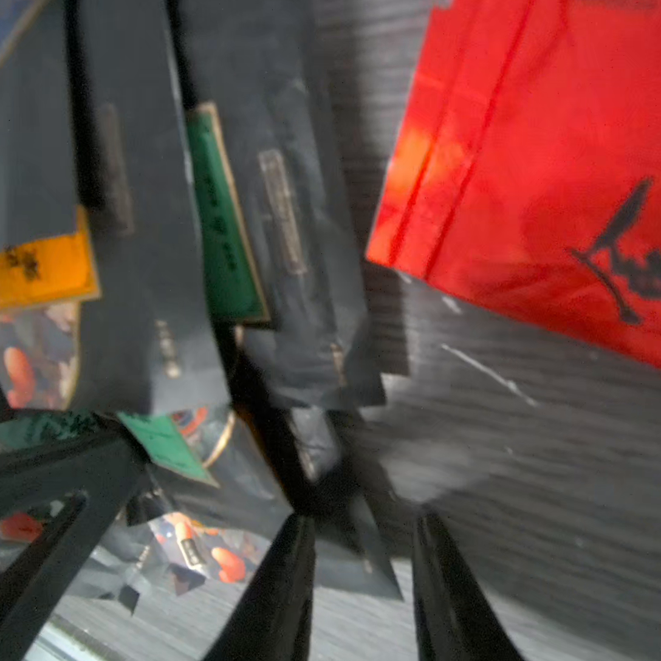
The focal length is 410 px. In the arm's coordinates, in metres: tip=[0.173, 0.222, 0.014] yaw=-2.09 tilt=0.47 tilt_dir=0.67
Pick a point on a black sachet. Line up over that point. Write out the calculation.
Black sachet: pixel (364, 563)
Spot straight below the gripper: (378, 531)
Gap right in the image ≈ -0.002 m
Gap up in the image ≈ -0.008 m
Image right, in the arm's axes = (cos(yaw), sin(yaw)) = (cos(-2.09), sin(-2.09)) = (-0.496, -0.868)
Image up, in the arm's axes = (-sin(yaw), cos(yaw)) = (0.868, -0.496)
Move = gap right × image right + gap up × image up = -0.002 × (-0.496, -0.868) + (-0.008) × (0.868, -0.496) = (-0.006, 0.006) m
Goal = tip + move = (0.173, 0.222) + (-0.006, 0.006) = (0.167, 0.228) m
Length of the move = √((-0.006)² + 0.006²) = 0.008 m
Already lined up (within 0.02 m)? 0.008 < 0.02, so yes
